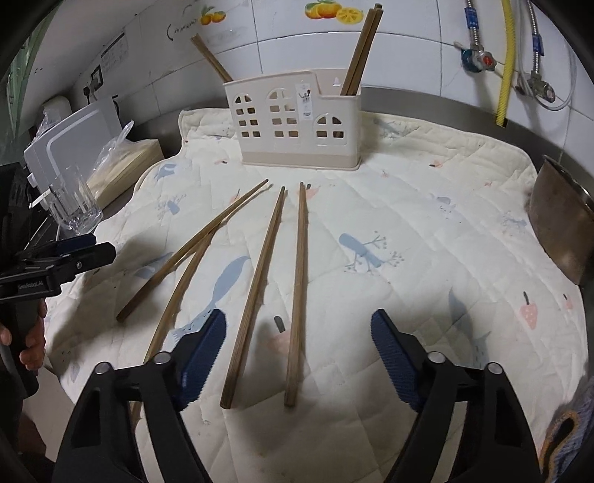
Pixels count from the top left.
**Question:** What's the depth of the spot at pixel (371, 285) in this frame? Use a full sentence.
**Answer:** In camera coordinates, the spot at pixel (371, 285) has a depth of 16.4 centimetres.

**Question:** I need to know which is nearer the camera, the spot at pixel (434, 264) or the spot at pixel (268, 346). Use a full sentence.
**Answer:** For the spot at pixel (434, 264) versus the spot at pixel (268, 346), closer to the camera is the spot at pixel (268, 346).

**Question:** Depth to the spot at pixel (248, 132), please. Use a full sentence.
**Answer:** Seen from the camera, the spot at pixel (248, 132) lies at a depth of 30.9 centimetres.

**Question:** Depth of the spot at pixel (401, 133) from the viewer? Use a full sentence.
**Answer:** The distance between the camera and the spot at pixel (401, 133) comes out to 31.4 centimetres.

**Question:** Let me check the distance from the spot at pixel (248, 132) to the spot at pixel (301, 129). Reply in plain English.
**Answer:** Straight-line distance, the spot at pixel (248, 132) to the spot at pixel (301, 129): 8.9 centimetres.

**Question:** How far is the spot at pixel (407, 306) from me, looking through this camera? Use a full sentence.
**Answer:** The camera is separated from the spot at pixel (407, 306) by 14.7 centimetres.

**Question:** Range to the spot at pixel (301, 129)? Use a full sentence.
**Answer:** The distance between the lens and the spot at pixel (301, 129) is 27.5 centimetres.

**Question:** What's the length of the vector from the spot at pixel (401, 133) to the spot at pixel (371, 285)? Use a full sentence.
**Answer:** The spot at pixel (401, 133) and the spot at pixel (371, 285) sit about 29.3 centimetres from each other.

